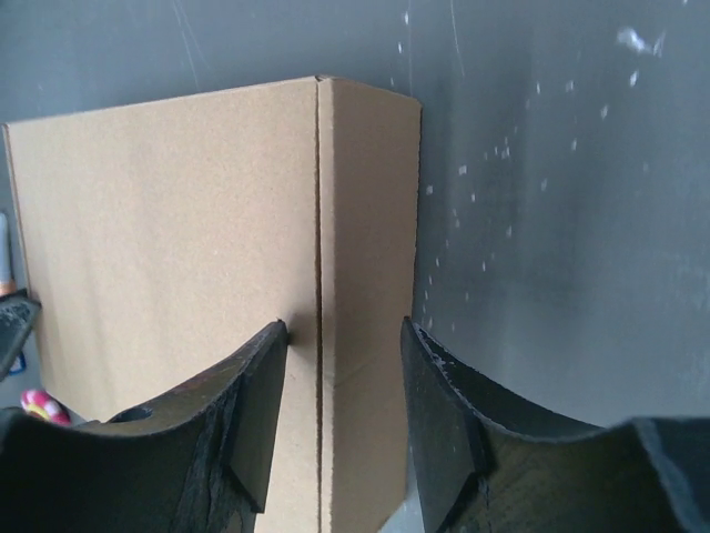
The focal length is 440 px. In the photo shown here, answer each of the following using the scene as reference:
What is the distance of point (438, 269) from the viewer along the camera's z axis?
0.601 feet

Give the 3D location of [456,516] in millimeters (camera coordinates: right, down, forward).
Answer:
(18, 43, 75)

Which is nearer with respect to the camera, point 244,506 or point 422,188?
point 244,506

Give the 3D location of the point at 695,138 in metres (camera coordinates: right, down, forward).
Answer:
(0.101, -0.039, 0.128)

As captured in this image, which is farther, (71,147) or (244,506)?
(71,147)

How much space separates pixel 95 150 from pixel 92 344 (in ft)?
0.368

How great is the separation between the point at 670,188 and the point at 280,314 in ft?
0.432

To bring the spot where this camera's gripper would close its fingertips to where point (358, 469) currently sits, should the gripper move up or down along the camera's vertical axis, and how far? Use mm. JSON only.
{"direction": "down", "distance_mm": 57}

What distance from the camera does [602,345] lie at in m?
0.152

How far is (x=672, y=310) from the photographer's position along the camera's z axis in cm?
13.9

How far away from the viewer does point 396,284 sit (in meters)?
0.173

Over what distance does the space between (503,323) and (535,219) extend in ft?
0.140

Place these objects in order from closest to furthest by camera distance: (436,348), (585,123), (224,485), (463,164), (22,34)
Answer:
(224,485)
(436,348)
(585,123)
(463,164)
(22,34)

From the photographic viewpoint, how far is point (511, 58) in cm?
15.3

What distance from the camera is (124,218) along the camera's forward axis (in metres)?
0.200

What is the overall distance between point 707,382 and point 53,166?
307mm

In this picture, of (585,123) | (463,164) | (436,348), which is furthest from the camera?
(463,164)

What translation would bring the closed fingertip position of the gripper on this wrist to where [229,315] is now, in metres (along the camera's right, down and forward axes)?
(-0.045, -0.003, 0.018)

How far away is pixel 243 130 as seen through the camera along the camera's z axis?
0.144 metres

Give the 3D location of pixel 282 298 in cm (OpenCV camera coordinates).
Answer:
(-2.5, 0.9, 14.8)

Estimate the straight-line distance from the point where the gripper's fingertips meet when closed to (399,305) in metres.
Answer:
0.037

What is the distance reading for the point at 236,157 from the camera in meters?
0.149

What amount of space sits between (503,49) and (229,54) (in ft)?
0.485

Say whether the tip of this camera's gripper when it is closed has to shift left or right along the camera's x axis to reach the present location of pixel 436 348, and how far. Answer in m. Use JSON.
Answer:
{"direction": "right", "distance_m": 0.026}

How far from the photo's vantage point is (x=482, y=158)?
0.165 metres

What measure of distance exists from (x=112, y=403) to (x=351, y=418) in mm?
165
